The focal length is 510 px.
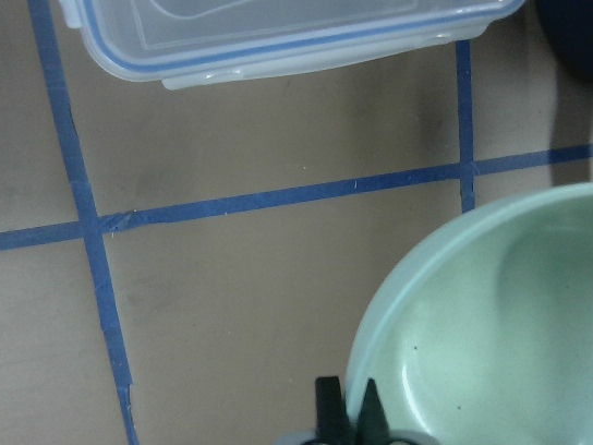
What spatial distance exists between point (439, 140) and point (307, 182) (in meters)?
0.091

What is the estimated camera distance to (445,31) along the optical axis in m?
0.238

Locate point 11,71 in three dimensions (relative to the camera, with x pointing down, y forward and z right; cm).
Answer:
(-7.8, 26.5, -14.7)

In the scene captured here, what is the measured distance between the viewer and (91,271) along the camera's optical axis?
0.971ft

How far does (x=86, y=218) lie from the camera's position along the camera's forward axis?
0.949 feet

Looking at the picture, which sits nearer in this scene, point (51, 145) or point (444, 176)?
point (51, 145)

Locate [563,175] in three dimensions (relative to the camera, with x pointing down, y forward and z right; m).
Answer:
(-0.033, 0.353, 0.187)

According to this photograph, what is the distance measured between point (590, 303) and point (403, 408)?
0.078m

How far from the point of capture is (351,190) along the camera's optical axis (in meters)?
0.320

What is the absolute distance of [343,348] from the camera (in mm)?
342

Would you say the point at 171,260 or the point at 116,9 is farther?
the point at 171,260

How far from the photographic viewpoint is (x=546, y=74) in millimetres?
333

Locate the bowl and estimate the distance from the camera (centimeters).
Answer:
(501, 336), 18.6 centimeters

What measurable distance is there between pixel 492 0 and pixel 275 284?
197 millimetres

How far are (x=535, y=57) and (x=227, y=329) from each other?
0.874 feet

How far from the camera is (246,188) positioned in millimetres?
305

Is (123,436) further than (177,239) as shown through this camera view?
Yes

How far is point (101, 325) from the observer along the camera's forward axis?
30.4cm
